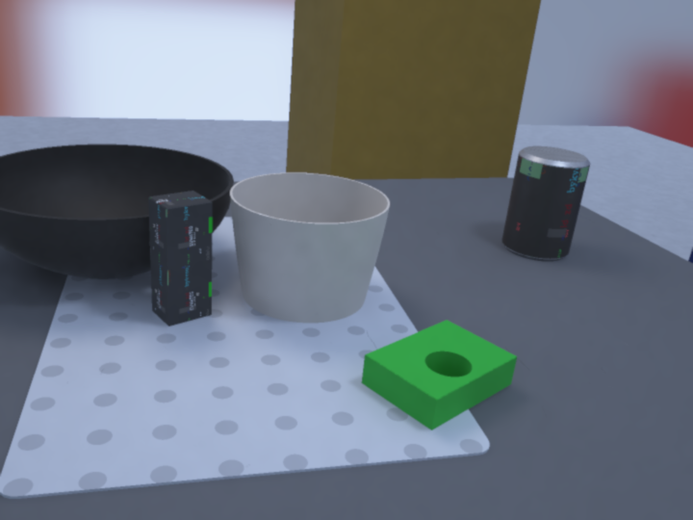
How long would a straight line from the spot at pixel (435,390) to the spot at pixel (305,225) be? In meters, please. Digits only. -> 0.156
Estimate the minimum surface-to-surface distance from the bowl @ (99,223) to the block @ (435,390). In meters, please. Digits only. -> 0.188
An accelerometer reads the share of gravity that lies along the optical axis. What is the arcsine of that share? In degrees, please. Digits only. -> 23
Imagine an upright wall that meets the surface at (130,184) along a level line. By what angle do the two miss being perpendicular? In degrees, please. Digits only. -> 55
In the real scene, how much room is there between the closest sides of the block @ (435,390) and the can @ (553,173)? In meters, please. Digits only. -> 0.232
